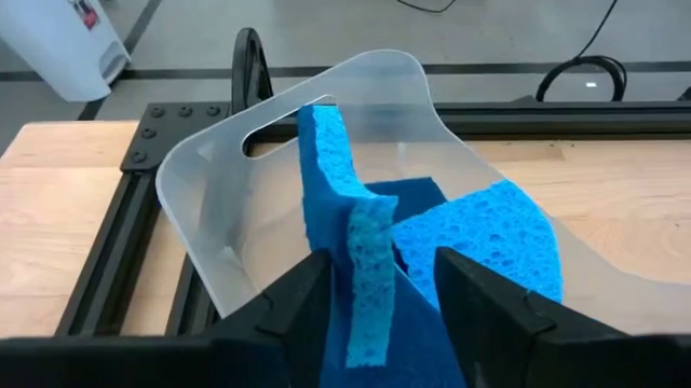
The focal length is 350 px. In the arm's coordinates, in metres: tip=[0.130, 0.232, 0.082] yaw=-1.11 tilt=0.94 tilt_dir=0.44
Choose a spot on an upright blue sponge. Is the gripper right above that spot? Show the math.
Upright blue sponge: pixel (362, 259)
Going straight down, the gripper lands at: (380, 258)
Offset right in the image ≈ -0.007 m
Offset up in the image ≈ -0.004 m
Image right, in the arm's axes = (cos(yaw), sin(yaw)) = (cos(-1.11), sin(-1.11)) = (0.445, -0.896)
Image up, in the arm's axes = (-sin(yaw), cos(yaw)) = (0.896, 0.445)
Move = offset right * image right + offset up * image up = -0.007 * (0.445, -0.896) + (-0.004) * (0.896, 0.445) = (-0.007, 0.004) m
Target = tip + move = (0.130, 0.232) + (-0.007, 0.004) = (0.123, 0.236) m
Distance to move = sqrt((-0.007)^2 + 0.004^2) = 0.008 m
Lined up (within 0.02 m)? 0.008 < 0.02, so yes
